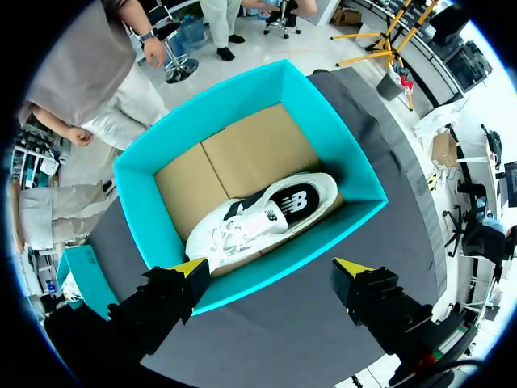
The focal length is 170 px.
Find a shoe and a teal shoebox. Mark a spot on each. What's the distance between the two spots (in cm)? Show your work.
Shoe: pixel (243, 226), depth ≈ 25.4 cm
Teal shoebox: pixel (268, 85), depth ≈ 27.7 cm
Difference in the image plane ≈ 26.6 cm
Depth difference = 27.7 - 25.4 = 2.3 cm
Straight-line distance = √(difference in the image plane² + depth difference²) = √(26.6² + 2.3²) = 26.7 cm
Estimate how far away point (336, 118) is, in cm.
22.4
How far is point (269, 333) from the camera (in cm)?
32.8
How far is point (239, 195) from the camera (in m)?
0.343
